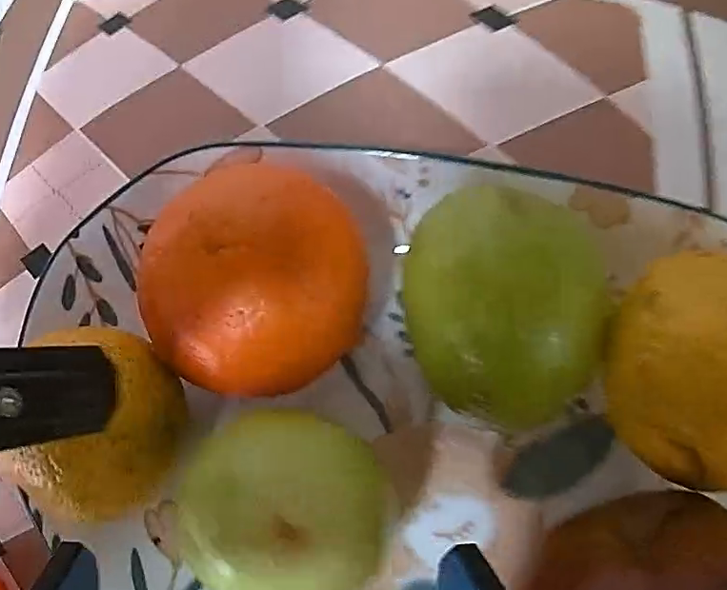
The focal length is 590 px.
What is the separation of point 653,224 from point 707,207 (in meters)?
0.05

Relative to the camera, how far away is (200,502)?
12.1cm

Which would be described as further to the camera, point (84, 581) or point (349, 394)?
point (349, 394)

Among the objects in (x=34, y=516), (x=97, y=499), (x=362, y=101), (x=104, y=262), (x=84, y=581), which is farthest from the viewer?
(x=362, y=101)

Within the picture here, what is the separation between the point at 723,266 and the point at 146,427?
14.9 centimetres

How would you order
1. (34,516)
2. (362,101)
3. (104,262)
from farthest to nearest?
(362,101), (104,262), (34,516)

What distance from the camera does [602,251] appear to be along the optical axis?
16.8 centimetres

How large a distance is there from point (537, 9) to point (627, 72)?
4.3 cm

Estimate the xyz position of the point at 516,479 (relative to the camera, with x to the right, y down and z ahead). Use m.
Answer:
(0.047, 0.052, 0.165)

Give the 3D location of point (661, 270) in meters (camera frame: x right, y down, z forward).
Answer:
(0.073, -0.009, 0.131)

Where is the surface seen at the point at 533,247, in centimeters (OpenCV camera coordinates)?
(3.9, -1.2, 13.1)

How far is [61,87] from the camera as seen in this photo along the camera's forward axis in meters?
0.23

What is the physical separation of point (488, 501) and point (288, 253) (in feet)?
0.30

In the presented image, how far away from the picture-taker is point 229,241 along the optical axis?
0.14 m

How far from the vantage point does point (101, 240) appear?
18.4cm

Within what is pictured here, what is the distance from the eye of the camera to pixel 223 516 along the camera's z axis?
11.8cm

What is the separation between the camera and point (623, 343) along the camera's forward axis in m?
0.13

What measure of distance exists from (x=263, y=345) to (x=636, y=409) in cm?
9.1

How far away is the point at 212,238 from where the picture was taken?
140 mm

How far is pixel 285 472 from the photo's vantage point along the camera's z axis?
0.400 ft

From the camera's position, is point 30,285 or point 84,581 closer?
point 84,581

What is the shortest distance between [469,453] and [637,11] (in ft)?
0.63

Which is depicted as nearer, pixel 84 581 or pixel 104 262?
pixel 84 581
